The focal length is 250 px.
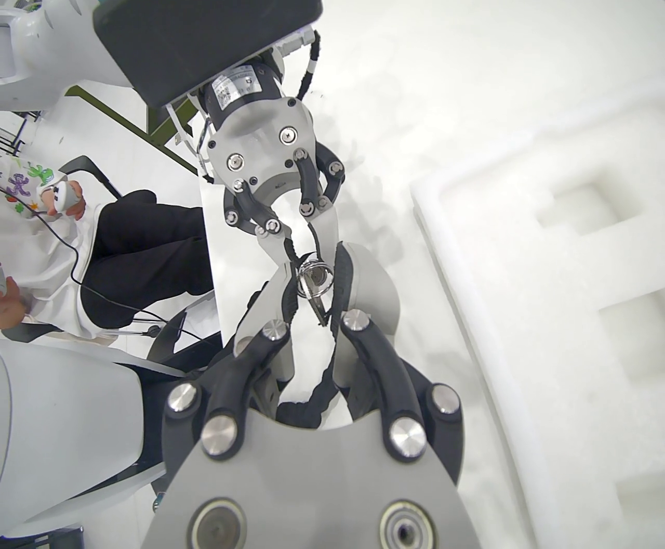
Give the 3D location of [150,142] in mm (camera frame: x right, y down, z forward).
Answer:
(-657, -460, 902)

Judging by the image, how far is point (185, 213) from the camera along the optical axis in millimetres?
647

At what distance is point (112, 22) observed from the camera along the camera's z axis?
64 millimetres

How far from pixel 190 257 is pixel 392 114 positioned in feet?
1.730

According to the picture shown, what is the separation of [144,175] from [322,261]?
226.5 centimetres

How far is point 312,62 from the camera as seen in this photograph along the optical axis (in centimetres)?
19.0

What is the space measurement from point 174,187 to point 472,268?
1.846 meters

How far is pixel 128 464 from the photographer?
32.4cm

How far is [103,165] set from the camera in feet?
7.268

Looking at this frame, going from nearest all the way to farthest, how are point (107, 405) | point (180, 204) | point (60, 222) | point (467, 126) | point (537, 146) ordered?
point (537, 146)
point (467, 126)
point (107, 405)
point (60, 222)
point (180, 204)

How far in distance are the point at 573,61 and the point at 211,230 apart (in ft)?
1.571

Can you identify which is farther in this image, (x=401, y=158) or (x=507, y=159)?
(x=401, y=158)

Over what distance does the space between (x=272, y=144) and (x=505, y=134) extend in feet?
0.716

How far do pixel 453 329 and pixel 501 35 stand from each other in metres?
0.316

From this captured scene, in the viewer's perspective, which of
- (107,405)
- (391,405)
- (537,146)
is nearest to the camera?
(391,405)

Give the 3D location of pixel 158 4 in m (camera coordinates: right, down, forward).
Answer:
(-0.047, -0.074, 0.063)

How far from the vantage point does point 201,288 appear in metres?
0.637

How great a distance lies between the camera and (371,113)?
0.297 metres

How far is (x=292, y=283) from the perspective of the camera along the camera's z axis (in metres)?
0.113

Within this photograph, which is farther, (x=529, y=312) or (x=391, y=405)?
(x=529, y=312)

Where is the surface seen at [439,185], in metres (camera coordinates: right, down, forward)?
(0.094, -0.064, 0.198)

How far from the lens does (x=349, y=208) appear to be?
0.920ft

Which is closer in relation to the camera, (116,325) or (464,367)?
(464,367)
